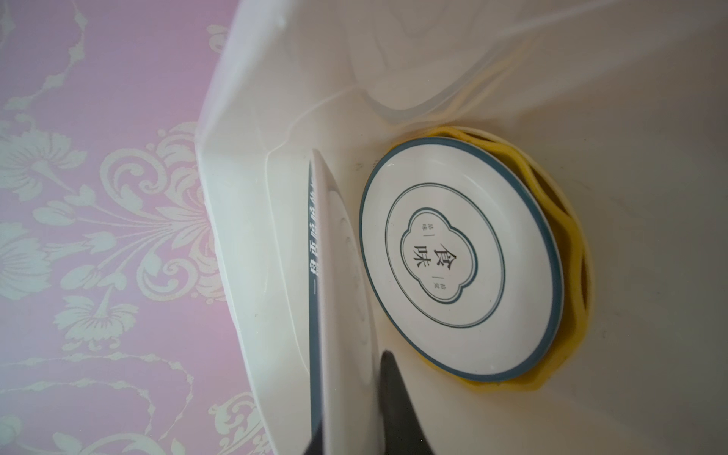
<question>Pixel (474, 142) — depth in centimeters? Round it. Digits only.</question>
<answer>16</answer>
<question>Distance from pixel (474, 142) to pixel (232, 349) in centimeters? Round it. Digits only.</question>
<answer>30</answer>
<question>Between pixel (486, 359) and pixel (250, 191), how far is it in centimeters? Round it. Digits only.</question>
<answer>22</answer>
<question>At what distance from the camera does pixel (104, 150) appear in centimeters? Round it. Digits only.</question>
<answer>20</answer>
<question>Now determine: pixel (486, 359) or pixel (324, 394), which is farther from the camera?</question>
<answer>pixel (486, 359)</answer>
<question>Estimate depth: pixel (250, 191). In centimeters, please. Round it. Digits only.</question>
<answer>22</answer>
